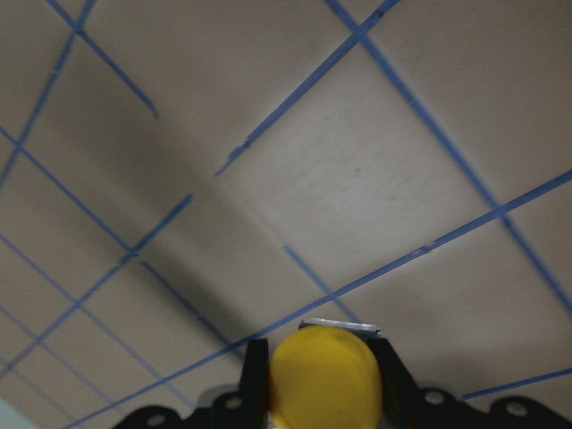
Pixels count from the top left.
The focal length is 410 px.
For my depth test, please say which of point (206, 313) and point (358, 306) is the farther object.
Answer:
Point (206, 313).
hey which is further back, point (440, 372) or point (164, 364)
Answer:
Point (164, 364).
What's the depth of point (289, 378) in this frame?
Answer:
Approx. 0.137 m.
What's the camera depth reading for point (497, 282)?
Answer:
Approx. 0.499 m.
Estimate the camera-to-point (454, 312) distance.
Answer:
Approx. 0.541 m.
